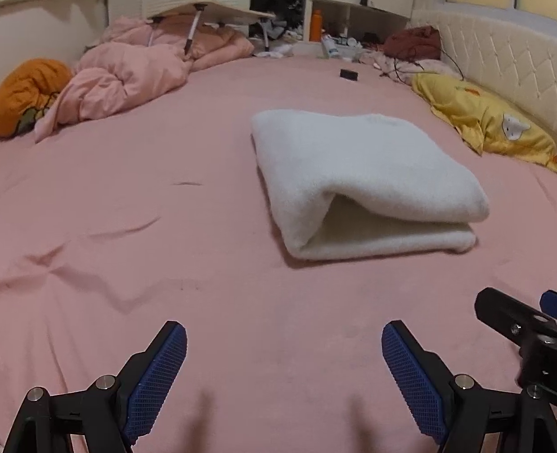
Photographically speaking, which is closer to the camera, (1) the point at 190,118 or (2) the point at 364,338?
(2) the point at 364,338

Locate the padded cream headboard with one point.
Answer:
[554,91]

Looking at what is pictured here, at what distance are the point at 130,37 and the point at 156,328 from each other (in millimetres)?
1298

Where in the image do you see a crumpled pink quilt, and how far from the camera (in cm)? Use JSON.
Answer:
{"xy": [135, 69], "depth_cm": 57.1}

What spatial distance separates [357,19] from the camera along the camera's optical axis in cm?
140.7

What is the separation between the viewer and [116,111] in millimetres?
568

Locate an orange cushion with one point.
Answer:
(25, 94)

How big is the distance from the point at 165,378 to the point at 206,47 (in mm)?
1250

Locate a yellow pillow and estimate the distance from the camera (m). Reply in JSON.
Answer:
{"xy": [495, 122], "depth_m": 0.487}

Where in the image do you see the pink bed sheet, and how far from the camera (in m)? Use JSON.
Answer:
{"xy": [126, 258], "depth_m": 0.237}

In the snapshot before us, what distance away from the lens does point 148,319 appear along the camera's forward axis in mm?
191

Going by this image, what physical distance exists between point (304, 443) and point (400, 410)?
0.068 meters

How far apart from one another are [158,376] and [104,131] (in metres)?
0.591

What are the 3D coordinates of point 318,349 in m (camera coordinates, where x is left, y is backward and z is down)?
(-0.028, -0.181, 0.086)

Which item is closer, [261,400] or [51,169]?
[261,400]

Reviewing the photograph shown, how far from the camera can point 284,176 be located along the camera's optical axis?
25.1 centimetres

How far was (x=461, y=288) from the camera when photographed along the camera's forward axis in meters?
0.220

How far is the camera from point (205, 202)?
307mm

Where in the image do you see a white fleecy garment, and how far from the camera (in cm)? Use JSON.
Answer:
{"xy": [361, 177], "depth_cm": 21.6}

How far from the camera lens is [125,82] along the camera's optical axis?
1.883 ft

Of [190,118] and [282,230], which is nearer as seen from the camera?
[282,230]

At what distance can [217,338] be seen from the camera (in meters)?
0.184

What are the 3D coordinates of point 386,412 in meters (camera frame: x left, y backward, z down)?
(-0.071, -0.142, 0.121)
